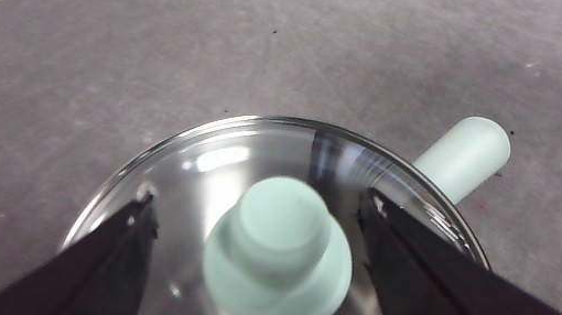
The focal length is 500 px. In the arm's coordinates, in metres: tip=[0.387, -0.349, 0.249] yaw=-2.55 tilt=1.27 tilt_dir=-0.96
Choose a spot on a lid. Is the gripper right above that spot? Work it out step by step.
Lid: at (277, 254)
Spot straight below the gripper: (270, 310)
Error right in the image ≈ 0.003 m
Error up in the image ≈ 0.008 m
Image right, in the arm's axes = (cos(yaw), sin(yaw)) = (cos(-2.55), sin(-2.55)) = (-0.830, -0.558)
Image up, in the arm's axes = (-sin(yaw), cos(yaw)) = (0.558, -0.830)
Move = error right · image right + error up · image up = 0.003 · (-0.830, -0.558) + 0.008 · (0.558, -0.830) = (0.002, -0.008) m
New position = tip + move = (0.387, -0.349) + (0.002, -0.008) = (0.389, -0.357) m
Distance to move = √(0.002² + (-0.008)²) = 0.008 m
Lined up (within 0.02 m)? 0.008 < 0.02, so yes
